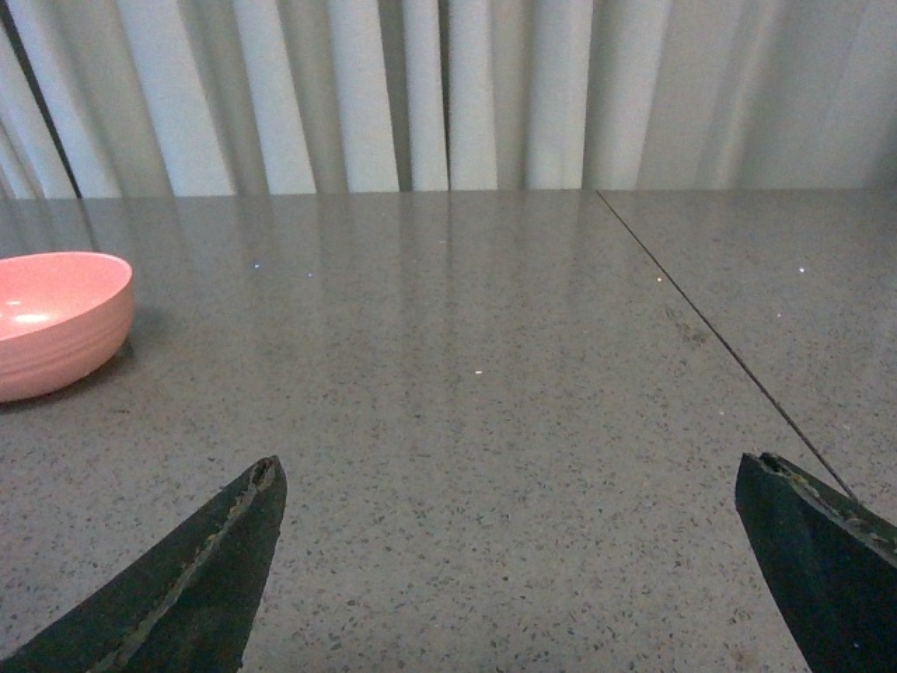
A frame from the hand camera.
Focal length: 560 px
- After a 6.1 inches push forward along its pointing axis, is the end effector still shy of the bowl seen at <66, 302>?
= Yes.
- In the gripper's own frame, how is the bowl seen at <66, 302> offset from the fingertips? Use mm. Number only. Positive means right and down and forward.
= (-284, 104, 283)
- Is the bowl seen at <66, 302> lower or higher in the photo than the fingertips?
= Higher.
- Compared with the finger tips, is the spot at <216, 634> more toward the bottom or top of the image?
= Bottom.
